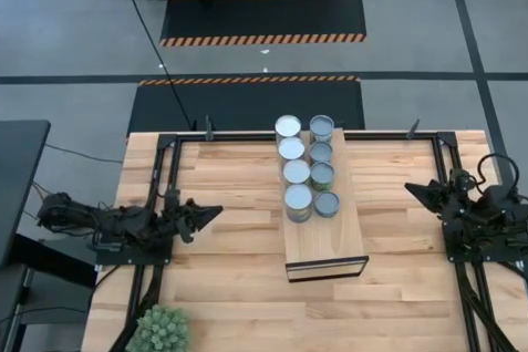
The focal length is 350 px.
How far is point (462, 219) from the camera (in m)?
0.830
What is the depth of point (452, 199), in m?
0.747
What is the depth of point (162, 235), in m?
0.850
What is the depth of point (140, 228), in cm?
78.3
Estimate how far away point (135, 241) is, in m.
0.898
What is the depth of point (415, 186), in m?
0.831
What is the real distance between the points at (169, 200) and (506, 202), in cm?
75.2
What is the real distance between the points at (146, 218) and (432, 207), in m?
0.651
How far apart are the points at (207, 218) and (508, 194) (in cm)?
69.4
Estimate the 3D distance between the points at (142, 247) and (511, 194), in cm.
89.4
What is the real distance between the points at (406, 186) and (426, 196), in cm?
5.1
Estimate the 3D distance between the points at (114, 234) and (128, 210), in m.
0.111
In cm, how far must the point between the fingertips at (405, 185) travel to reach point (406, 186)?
0.6
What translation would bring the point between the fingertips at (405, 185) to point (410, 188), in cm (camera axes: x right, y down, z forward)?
0.9, 0.8, -0.7
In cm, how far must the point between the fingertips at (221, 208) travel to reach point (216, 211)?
1.7
